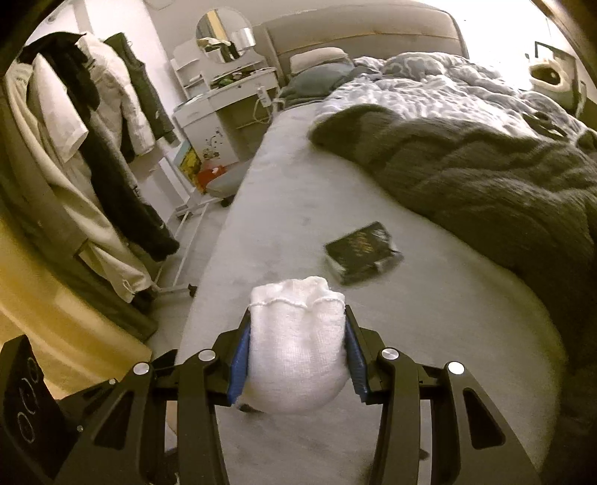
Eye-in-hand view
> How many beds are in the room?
There is one bed.
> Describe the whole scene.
A black gripper holds a bundled piece of white fabric over a bed in a bedroom. The bed has a pale sheet, a small dark object lying on it, and rumpled covers pushed to the right. Clothes hang on the left, and a white dressing table with a round mirror stands near the headboard.
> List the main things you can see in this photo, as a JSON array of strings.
["black gripper", "white cloth", "small dark object", "bed", "pale sheet", "dark grey blanket", "patterned bedding", "pillows", "hanging clothes", "white dressing table", "round mirror", "yellow fabric"]
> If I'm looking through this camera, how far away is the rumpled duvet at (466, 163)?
Roughly 22.0 cm
